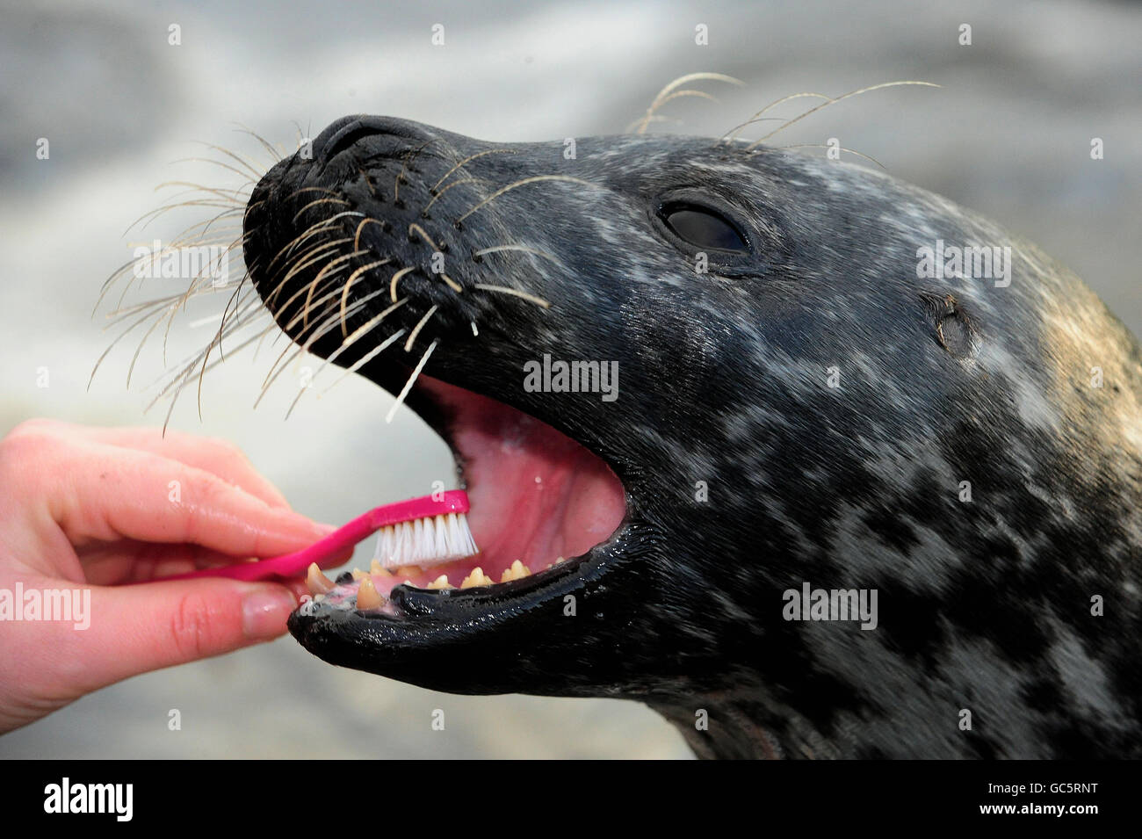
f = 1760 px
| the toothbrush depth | 0.445 metres |
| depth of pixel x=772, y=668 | 0.419 metres |
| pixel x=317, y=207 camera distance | 0.418 metres |
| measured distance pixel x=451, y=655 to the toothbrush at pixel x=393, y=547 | 0.055 metres |
